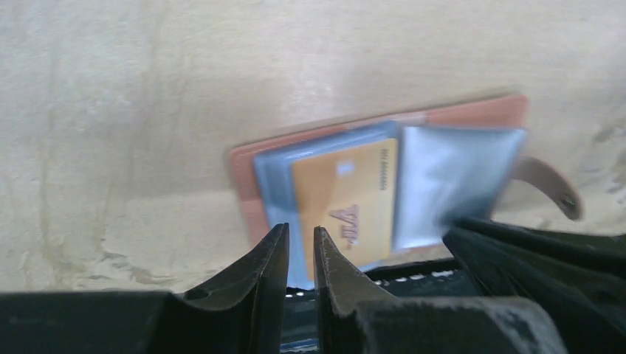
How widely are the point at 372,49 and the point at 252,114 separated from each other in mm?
62

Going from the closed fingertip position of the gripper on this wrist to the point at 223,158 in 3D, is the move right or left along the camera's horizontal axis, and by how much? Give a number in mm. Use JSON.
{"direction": "left", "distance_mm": 38}

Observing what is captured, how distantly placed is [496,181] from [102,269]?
0.233 m

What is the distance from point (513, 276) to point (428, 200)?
57mm

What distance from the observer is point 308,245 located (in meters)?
0.181

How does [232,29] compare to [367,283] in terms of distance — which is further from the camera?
[232,29]

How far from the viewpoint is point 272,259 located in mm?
98

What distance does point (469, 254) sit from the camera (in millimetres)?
180

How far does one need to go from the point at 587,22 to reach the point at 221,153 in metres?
0.197

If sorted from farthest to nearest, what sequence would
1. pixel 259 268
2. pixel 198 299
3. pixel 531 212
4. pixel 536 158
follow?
pixel 531 212 > pixel 536 158 > pixel 259 268 > pixel 198 299

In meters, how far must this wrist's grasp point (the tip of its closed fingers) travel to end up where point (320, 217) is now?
0.023

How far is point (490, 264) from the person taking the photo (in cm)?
16.8

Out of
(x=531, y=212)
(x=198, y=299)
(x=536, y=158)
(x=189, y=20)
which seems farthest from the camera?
(x=531, y=212)

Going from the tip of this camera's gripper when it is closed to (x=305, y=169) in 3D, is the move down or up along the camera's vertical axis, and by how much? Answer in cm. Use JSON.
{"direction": "up", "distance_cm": 2.9}

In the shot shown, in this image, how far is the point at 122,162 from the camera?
0.142 metres

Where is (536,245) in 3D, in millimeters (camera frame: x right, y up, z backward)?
(111, -33, -159)

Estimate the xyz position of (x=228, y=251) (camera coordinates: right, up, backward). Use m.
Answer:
(-0.053, -0.043, -0.187)

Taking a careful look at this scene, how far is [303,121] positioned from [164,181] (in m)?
0.073

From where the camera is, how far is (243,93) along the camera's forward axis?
13.9cm

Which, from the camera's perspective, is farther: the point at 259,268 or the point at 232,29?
the point at 232,29

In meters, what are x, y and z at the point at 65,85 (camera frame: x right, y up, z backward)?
(-0.097, 0.036, -0.120)

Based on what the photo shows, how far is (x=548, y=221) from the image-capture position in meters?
0.254

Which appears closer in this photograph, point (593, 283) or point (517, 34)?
point (593, 283)

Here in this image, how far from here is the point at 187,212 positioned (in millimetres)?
165

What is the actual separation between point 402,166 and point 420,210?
0.037 meters

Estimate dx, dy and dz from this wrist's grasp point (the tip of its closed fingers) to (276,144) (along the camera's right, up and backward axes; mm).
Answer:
(-12, 42, -8)

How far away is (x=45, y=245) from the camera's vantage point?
15.5 cm
